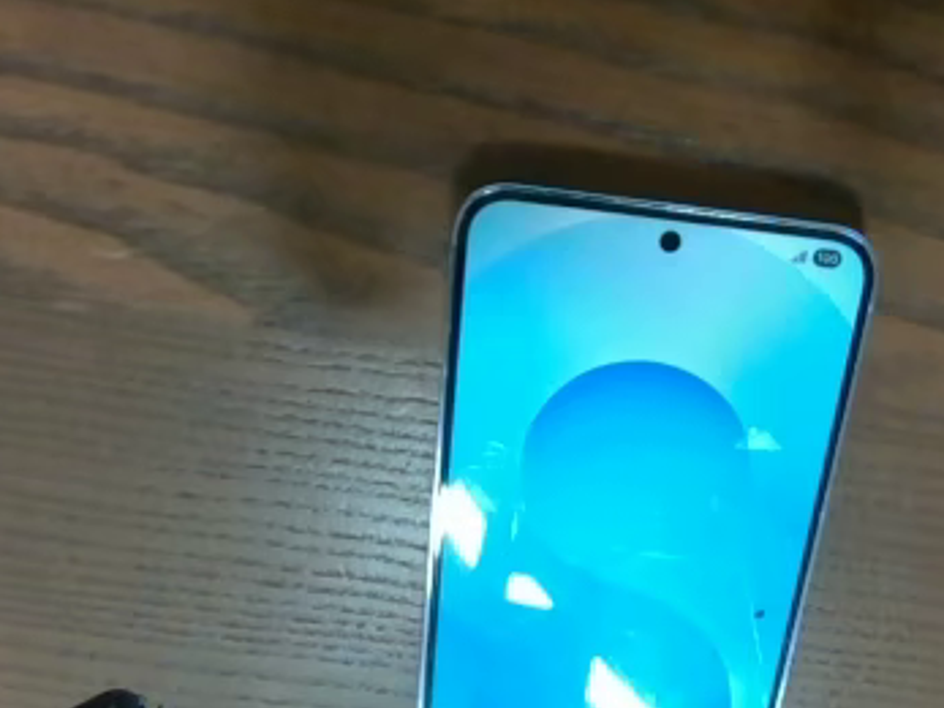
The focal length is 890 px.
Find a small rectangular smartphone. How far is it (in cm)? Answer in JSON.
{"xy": [656, 322], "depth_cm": 14.7}
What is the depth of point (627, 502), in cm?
15.8
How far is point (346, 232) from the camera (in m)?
0.150
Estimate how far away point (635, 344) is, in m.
0.149
